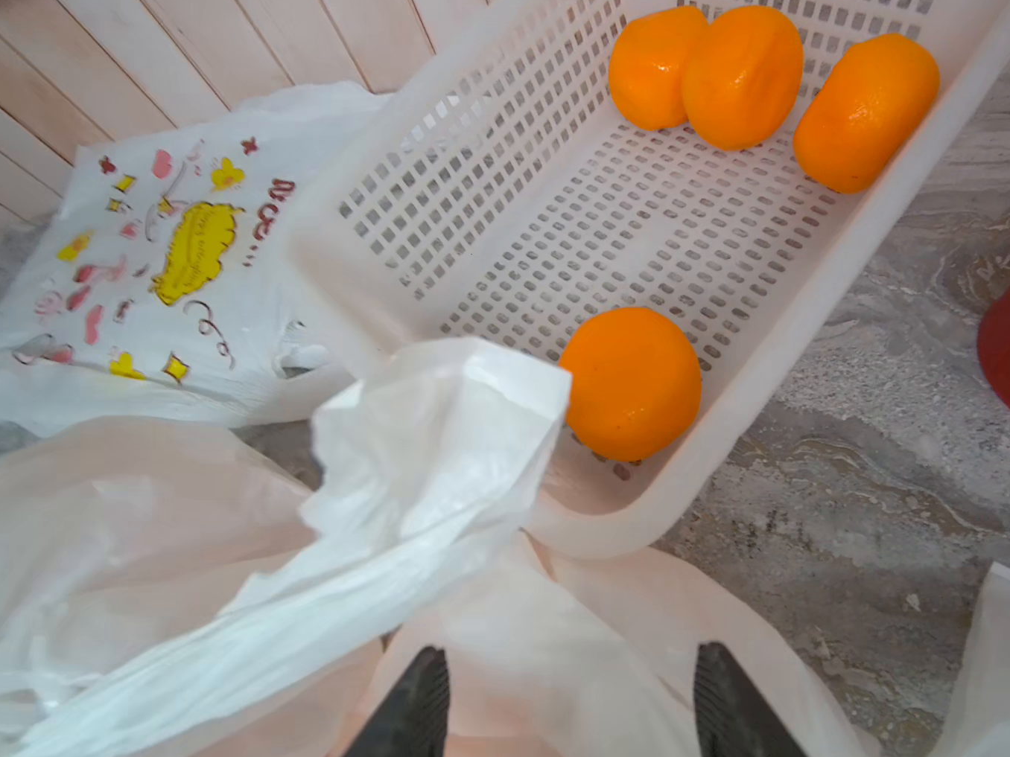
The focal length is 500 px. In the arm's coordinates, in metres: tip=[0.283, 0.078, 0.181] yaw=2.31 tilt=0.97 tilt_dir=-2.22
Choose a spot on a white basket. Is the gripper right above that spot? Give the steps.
White basket: pixel (586, 221)
Spot straight below the gripper: (669, 671)
Gap right in the picture ~ -0.035 m
Gap up in the picture ~ 0.262 m
Picture right, in the arm's axes = (cos(yaw), sin(yaw)) = (cos(2.31), sin(2.31)) = (-0.674, 0.739)
Picture up, in the arm's axes = (-sin(yaw), cos(yaw)) = (-0.739, -0.674)
Move = gap right * picture right + gap up * picture up = -0.035 * (-0.674, 0.739) + 0.262 * (-0.739, -0.674) = (-0.170, -0.202) m
New position = tip + move = (0.283, 0.078) + (-0.170, -0.202) = (0.113, -0.124) m
Distance to move = sqrt((-0.170)**2 + (-0.202)**2) = 0.264 m
Lined up (within 0.02 m)? 0.264 >= 0.02, so no
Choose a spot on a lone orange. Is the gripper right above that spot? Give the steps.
Lone orange: pixel (629, 382)
Spot straight below the gripper: (669, 671)
Gap right in the picture ~ -0.004 m
Gap up in the picture ~ 0.113 m
Picture right, in the arm's axes = (cos(yaw), sin(yaw)) = (cos(2.31), sin(2.31)) = (-0.674, 0.739)
Picture up, in the arm's axes = (-sin(yaw), cos(yaw)) = (-0.739, -0.674)
Move = gap right * picture right + gap up * picture up = -0.004 * (-0.674, 0.739) + 0.113 * (-0.739, -0.674) = (-0.081, -0.079) m
New position = tip + move = (0.283, 0.078) + (-0.081, -0.079) = (0.202, -0.001) m
Distance to move = sqrt((-0.081)**2 + (-0.079)**2) = 0.113 m
Lined up (within 0.02 m)? 0.113 >= 0.02, so no
